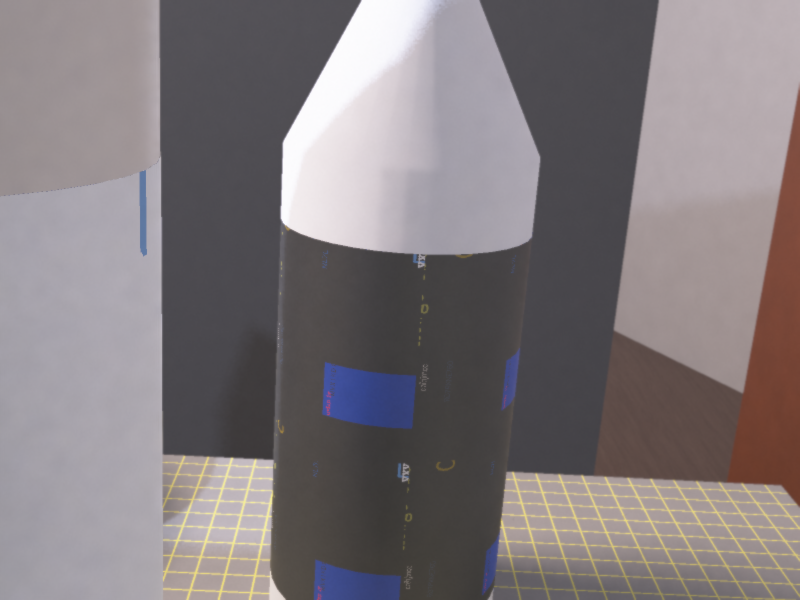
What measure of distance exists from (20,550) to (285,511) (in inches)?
5.42

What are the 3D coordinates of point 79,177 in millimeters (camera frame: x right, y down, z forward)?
(-41, -16, 125)

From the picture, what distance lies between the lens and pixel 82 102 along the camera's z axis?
0.123 metres

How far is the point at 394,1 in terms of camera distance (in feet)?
0.757

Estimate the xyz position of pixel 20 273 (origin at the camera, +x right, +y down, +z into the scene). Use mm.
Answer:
(-47, -3, 121)

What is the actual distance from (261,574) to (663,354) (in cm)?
306.2

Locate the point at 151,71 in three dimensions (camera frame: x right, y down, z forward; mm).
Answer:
(-35, -32, 139)

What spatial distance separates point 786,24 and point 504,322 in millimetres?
2766

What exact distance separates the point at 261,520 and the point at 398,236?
0.501 feet

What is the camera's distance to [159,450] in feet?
0.522

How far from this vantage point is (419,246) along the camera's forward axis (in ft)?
0.747

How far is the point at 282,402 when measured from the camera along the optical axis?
25.9 centimetres

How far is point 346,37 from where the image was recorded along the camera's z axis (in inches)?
9.41

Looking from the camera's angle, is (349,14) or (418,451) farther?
(349,14)

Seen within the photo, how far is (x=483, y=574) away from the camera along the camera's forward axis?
270 mm

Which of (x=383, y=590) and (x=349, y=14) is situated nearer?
(x=383, y=590)

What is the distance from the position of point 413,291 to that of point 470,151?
3.5 centimetres

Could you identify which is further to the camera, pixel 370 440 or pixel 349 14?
pixel 349 14

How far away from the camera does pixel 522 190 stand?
23.8 centimetres

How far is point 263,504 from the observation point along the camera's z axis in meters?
0.350

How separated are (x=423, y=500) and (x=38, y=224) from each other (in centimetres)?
14.9
